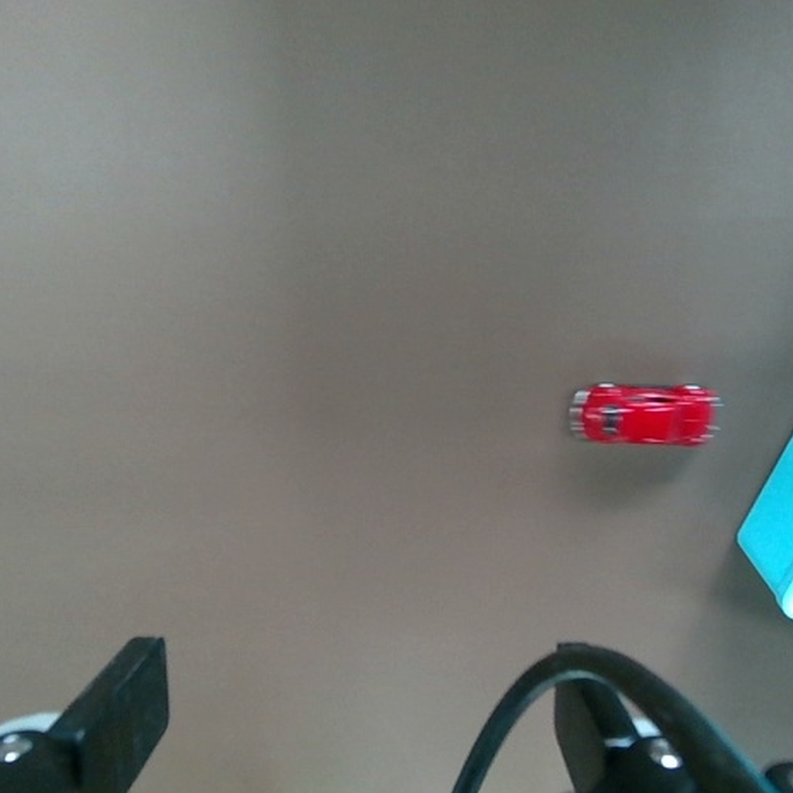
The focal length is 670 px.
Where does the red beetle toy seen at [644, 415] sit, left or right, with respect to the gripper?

Right.

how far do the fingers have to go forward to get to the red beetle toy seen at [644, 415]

Around 33.0 cm.

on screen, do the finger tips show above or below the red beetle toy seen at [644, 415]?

Below.

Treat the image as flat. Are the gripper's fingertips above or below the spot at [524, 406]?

Below.

